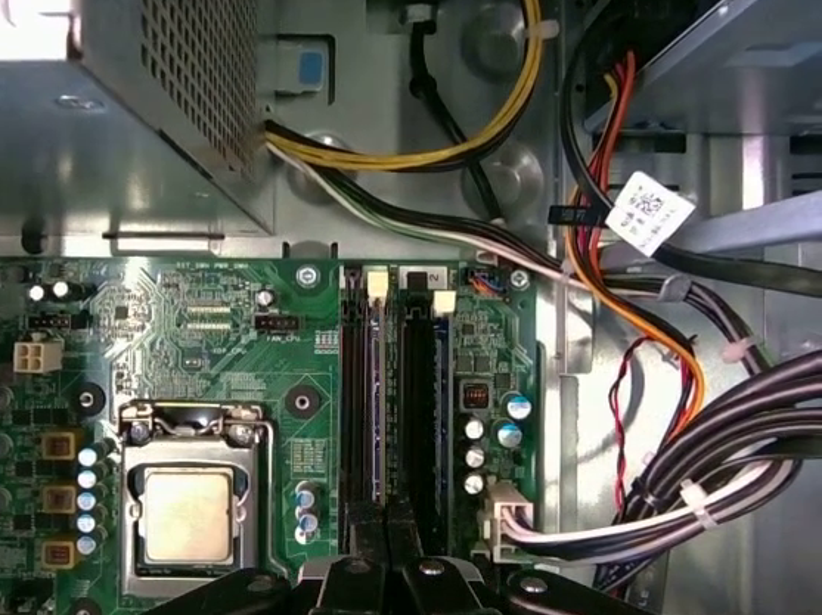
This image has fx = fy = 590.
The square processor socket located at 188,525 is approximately 0.030 metres in width.
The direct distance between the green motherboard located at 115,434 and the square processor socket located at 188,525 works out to 0.040 metres.
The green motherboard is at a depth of 0.200 metres.
